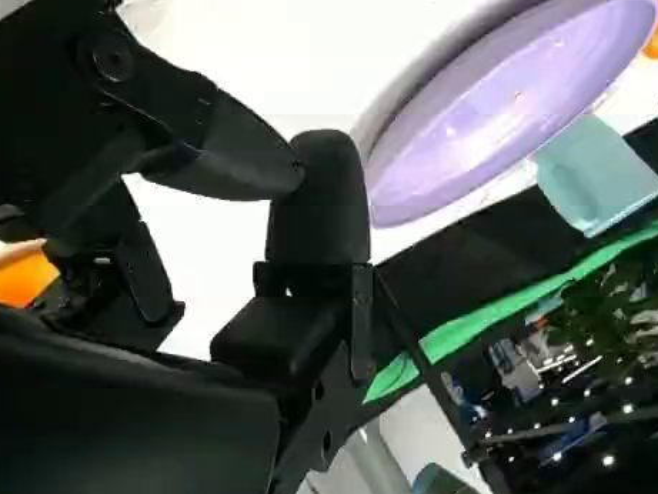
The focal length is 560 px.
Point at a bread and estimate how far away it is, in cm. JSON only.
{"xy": [9, 273], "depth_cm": 22.4}
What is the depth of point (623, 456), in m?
4.724
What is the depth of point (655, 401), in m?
4.460
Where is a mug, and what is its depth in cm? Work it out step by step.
Position in the image: (600, 182)
Endpoints: (557, 212), (628, 145)
Size in pixels = sqrt((628 - 557)^2 + (212 - 145)^2) = 98 px
Physical size ≈ 8.3 cm
Distance from the camera = focal length * physical size / size in pixels = 560 * 8.3 / 98 = 47.4 cm
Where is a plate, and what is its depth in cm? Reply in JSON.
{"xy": [515, 96], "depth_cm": 36.0}
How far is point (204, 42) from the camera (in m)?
0.174
